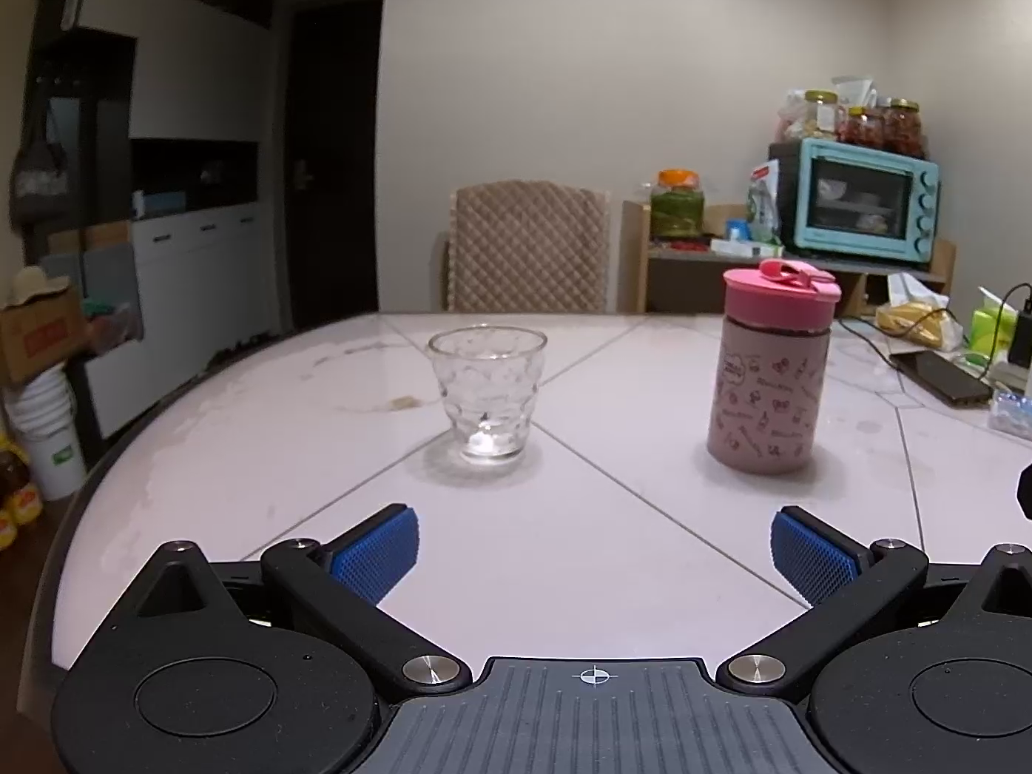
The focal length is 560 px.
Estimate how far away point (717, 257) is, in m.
1.237
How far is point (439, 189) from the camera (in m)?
1.496
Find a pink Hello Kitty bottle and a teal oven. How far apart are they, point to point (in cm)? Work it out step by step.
Pink Hello Kitty bottle: at (778, 309), depth ≈ 36.1 cm
Teal oven: at (844, 199), depth ≈ 131.5 cm
Difference in the image plane ≈ 68.2 cm
Depth difference = 131.5 − 36.1 = 95.4 cm
Total distance = √(difference in the image plane² + depth difference²) = √(68.2² + 95.4²) = 117.3 cm
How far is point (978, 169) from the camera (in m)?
1.110
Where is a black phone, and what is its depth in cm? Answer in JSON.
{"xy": [943, 379], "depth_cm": 57.6}
